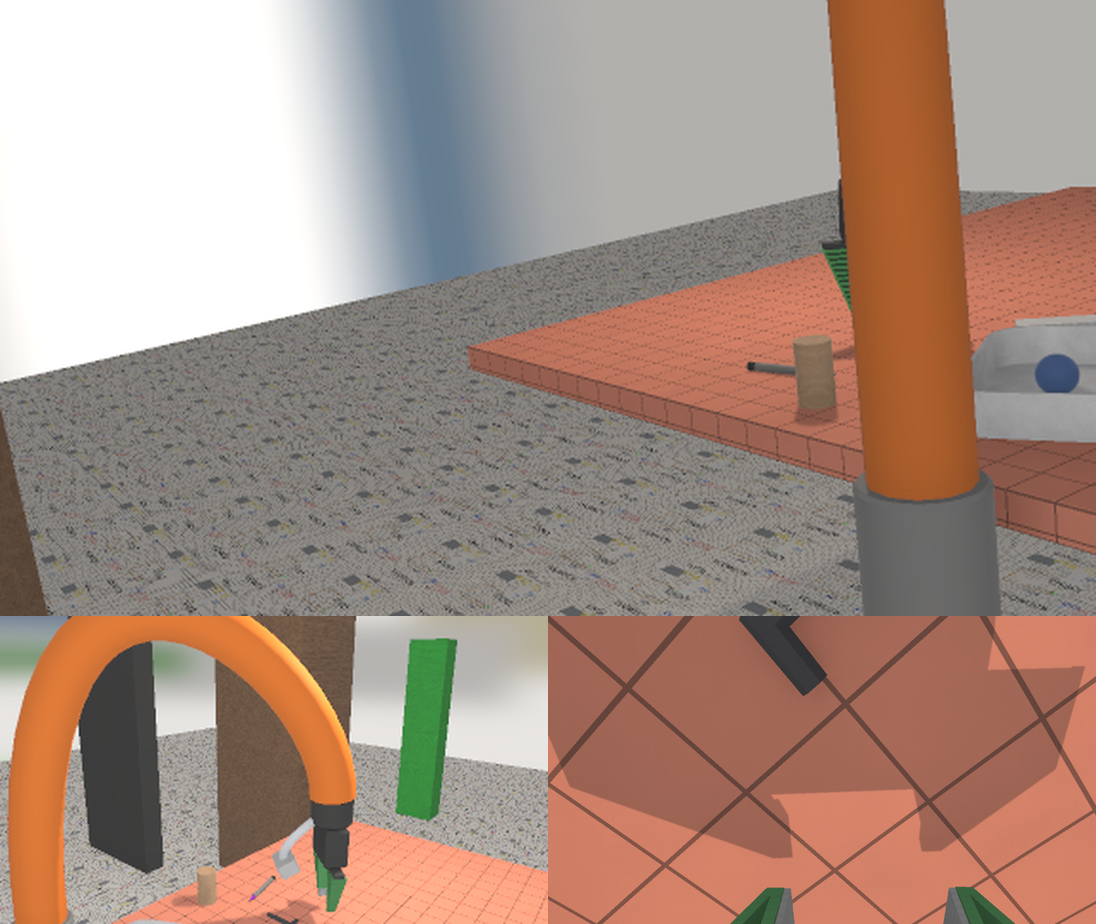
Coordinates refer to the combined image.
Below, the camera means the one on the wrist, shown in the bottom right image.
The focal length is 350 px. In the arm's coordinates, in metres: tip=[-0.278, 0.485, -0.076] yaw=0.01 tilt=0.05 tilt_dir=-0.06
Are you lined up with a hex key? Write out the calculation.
Hex key: at (779, 634)
Spot straight below the gripper: (862, 856)
Error right in the image: about -0.019 m
Error up in the image: about 0.064 m
Image right, in the arm's axes = (cos(yaw), sin(yaw)) = (cos(0.01), sin(0.01)) = (1.000, 0.010)
Image up, in the arm's axes = (-sin(yaw), cos(yaw)) = (-0.010, 1.000)
Move = error right * image right + error up * image up = -0.019 * (1.000, 0.010) + 0.064 * (-0.010, 1.000) = (-0.020, 0.064) m
Goal = tip + move = (-0.278, 0.485) + (-0.020, 0.064) = (-0.298, 0.549) m
Distance to move = sqrt((-0.020)^2 + 0.064^2) = 0.067 m
Lined up (within 0.02 m)? 0.067 >= 0.02, so no
